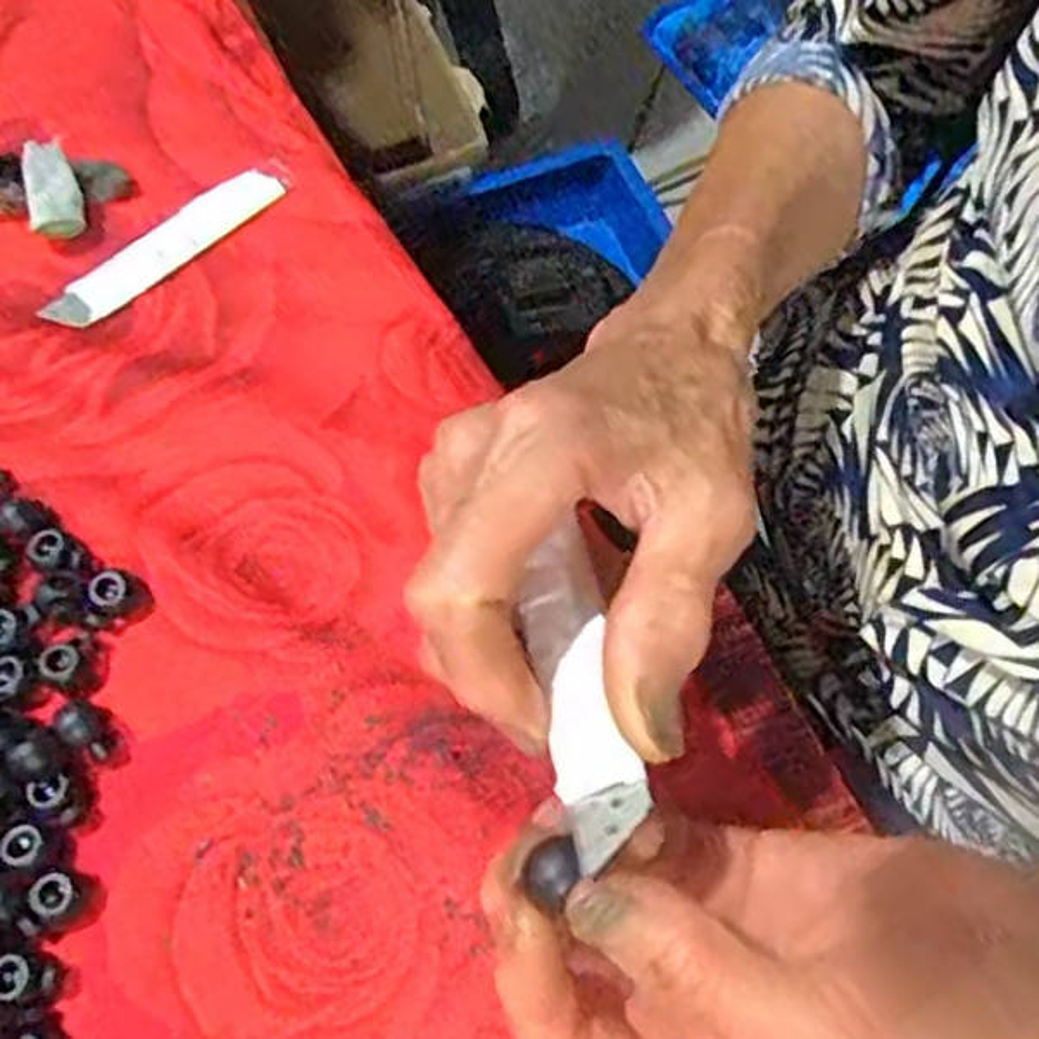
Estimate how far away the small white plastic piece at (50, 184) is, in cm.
39.1
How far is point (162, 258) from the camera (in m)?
0.392
